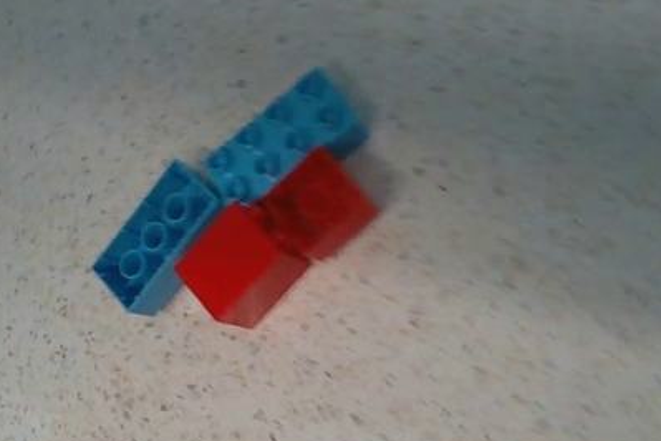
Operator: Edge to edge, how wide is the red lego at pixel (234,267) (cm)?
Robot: 4.1cm
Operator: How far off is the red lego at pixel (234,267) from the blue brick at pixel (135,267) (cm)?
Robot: 6.2cm
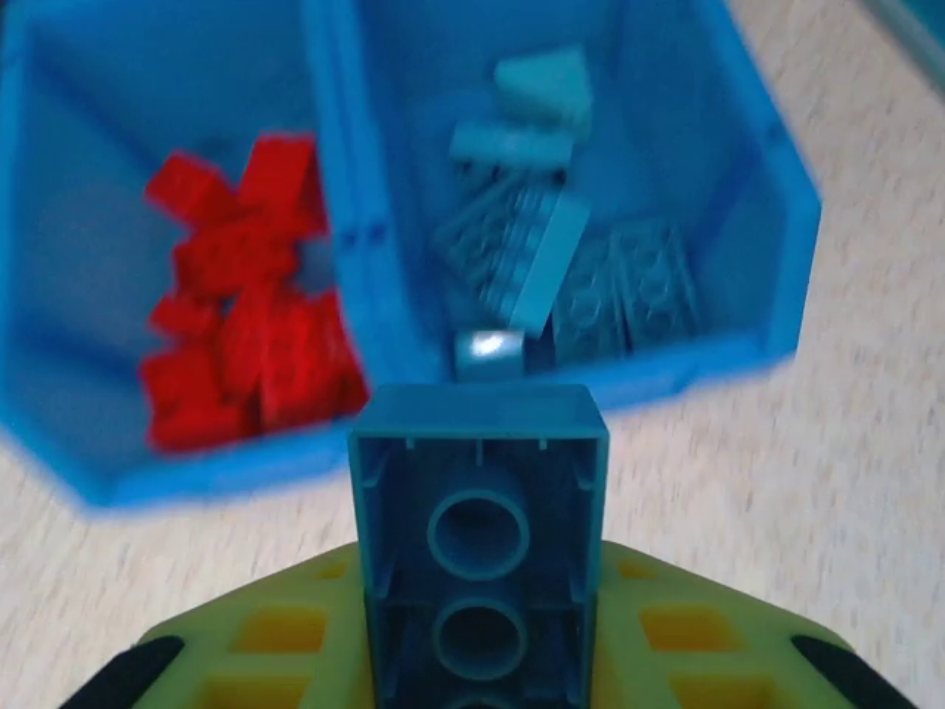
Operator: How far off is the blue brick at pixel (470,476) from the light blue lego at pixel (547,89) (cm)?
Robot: 28.7cm
